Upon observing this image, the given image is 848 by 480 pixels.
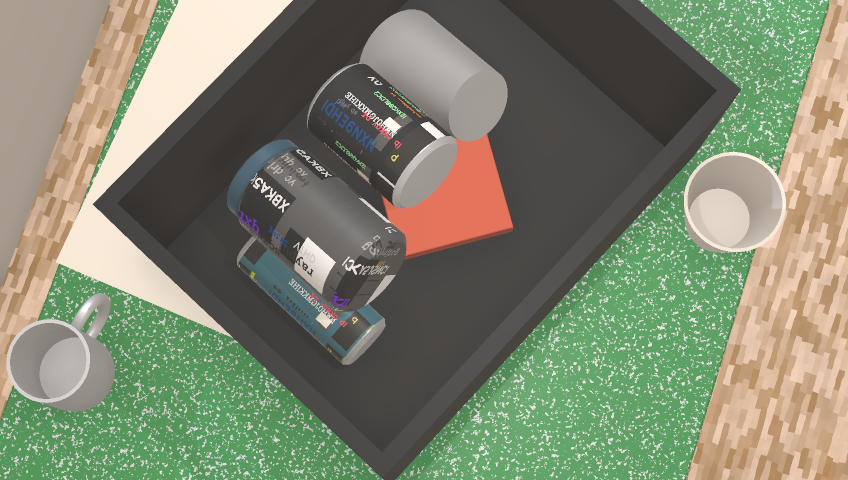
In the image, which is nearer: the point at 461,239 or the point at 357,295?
the point at 357,295

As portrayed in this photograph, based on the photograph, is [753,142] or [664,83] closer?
[664,83]

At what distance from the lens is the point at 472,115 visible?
1337 millimetres

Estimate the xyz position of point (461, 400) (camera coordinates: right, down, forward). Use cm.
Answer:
(3.0, 12.9, 129.1)

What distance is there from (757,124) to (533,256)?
23.7cm

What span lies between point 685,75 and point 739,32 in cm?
23.5

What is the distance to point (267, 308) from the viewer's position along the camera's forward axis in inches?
55.88

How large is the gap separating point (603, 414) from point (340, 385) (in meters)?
0.23

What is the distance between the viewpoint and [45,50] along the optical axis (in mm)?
2179

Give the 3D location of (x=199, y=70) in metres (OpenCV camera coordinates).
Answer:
(-0.204, -0.154, 1.461)

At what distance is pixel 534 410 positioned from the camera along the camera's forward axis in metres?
1.41

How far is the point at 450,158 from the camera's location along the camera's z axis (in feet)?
4.34

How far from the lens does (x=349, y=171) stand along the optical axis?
144.1 centimetres

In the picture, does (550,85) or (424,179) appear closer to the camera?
(424,179)

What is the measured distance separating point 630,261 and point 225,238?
36.0 cm

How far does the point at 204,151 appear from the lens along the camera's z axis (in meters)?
1.30

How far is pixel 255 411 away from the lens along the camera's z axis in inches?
55.39
